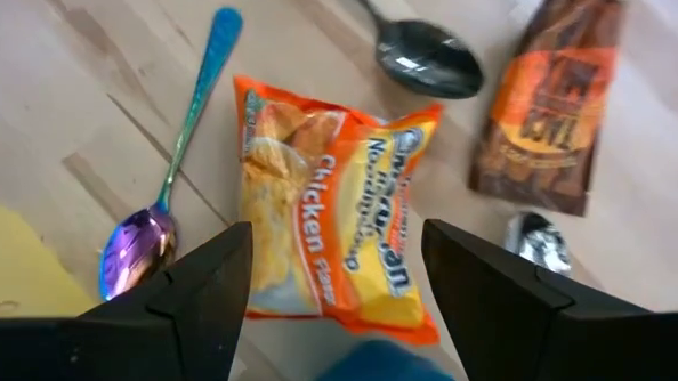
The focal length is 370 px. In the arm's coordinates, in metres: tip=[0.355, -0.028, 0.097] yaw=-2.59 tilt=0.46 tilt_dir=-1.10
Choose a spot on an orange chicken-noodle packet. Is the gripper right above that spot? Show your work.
Orange chicken-noodle packet: at (330, 219)
Spot straight below the gripper: (329, 233)
Error right in the image ≈ 0.000 m
Error up in the image ≈ 0.006 m
Image right, in the arm's axes = (cos(yaw), sin(yaw)) = (cos(-2.59), sin(-2.59)) = (-0.852, -0.524)
Image up, in the arm's axes = (-sin(yaw), cos(yaw)) = (0.524, -0.852)
Move = error right × image right + error up × image up = 0.000 × (-0.852, -0.524) + 0.006 × (0.524, -0.852) = (0.003, -0.005) m
New position = tip + move = (0.355, -0.028) + (0.003, -0.005) = (0.358, -0.033) m
Length of the move = √(0.003² + (-0.005)²) = 0.006 m
Lined up (within 0.02 m)? 0.006 < 0.02, so yes
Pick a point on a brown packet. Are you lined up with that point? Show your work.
Brown packet: at (547, 102)
Spot straight below the gripper: (329, 233)
Error right in the image ≈ 0.134 m
Error up in the image ≈ 0.075 m
Image right, in the arm's axes = (cos(yaw), sin(yaw)) = (cos(-2.59), sin(-2.59)) = (-0.852, -0.524)
Image up, in the arm's axes = (-sin(yaw), cos(yaw)) = (0.524, -0.852)
Move = error right × image right + error up × image up = 0.134 × (-0.852, -0.524) + 0.075 × (0.524, -0.852) = (-0.075, -0.134) m
New position = tip + move = (0.355, -0.028) + (-0.075, -0.134) = (0.280, -0.162) m
Length of the move = √((-0.075)² + (-0.134)²) = 0.154 m
Lined up (within 0.02 m)? 0.154 ≥ 0.02, so no
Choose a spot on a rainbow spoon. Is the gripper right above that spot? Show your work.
Rainbow spoon: at (170, 180)
Spot straight below the gripper: (329, 233)
Error right in the image ≈ -0.086 m
Error up in the image ≈ 0.027 m
Image right, in the arm's axes = (cos(yaw), sin(yaw)) = (cos(-2.59), sin(-2.59)) = (-0.852, -0.524)
Image up, in the arm's axes = (-sin(yaw), cos(yaw)) = (0.524, -0.852)
Move = error right × image right + error up × image up = -0.086 × (-0.852, -0.524) + 0.027 × (0.524, -0.852) = (0.087, 0.022) m
New position = tip + move = (0.355, -0.028) + (0.087, 0.022) = (0.442, -0.006) m
Length of the move = √(0.087² + 0.022²) = 0.090 m
Lined up (within 0.02 m)? 0.090 ≥ 0.02, so no
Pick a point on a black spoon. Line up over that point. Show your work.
Black spoon: at (427, 64)
Spot straight below the gripper: (329, 233)
Error right in the image ≈ 0.061 m
Error up in the image ≈ 0.095 m
Image right, in the arm's axes = (cos(yaw), sin(yaw)) = (cos(-2.59), sin(-2.59)) = (-0.852, -0.524)
Image up, in the arm's axes = (-sin(yaw), cos(yaw)) = (0.524, -0.852)
Move = error right × image right + error up × image up = 0.061 × (-0.852, -0.524) + 0.095 × (0.524, -0.852) = (-0.002, -0.113) m
New position = tip + move = (0.355, -0.028) + (-0.002, -0.113) = (0.353, -0.141) m
Length of the move = √((-0.002)² + (-0.113)²) = 0.113 m
Lined up before the move (within 0.02 m)? 0.113 ≥ 0.02, so no
